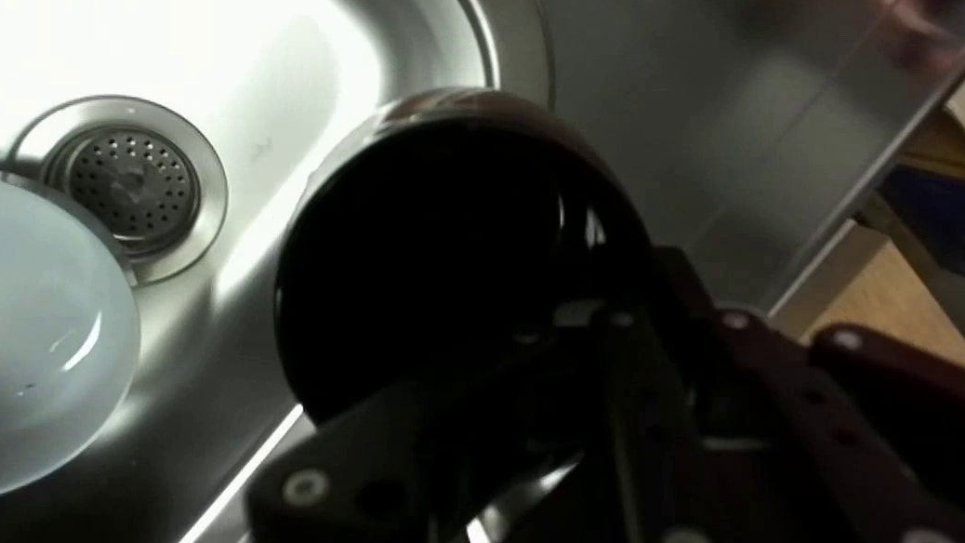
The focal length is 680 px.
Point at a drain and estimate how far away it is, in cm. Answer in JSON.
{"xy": [129, 178], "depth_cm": 40.8}
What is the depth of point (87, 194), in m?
0.402
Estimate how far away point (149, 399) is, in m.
0.448
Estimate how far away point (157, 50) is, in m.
0.395
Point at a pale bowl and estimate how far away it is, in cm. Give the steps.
Pixel: (3, 338)
Opposite edges: (20, 178), (20, 487)
Size in pixels = 487 - 178 = 309 px
True size ≈ 17.8 cm
Depth = focal length · true size / size in pixels = 680 · 17.8 / 309 = 39.2 cm
